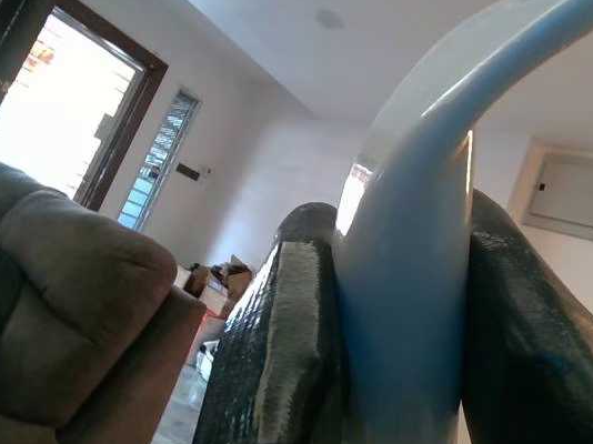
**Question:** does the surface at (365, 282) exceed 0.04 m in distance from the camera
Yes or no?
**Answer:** Yes

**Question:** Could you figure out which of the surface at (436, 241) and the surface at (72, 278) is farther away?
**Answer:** The surface at (72, 278)

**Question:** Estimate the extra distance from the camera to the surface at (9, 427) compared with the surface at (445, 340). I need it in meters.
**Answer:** About 0.768 m

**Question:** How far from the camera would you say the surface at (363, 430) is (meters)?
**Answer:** About 0.073 m

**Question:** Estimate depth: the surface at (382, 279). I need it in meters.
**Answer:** About 0.064 m

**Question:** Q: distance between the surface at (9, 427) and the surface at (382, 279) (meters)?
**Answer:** About 0.997 m

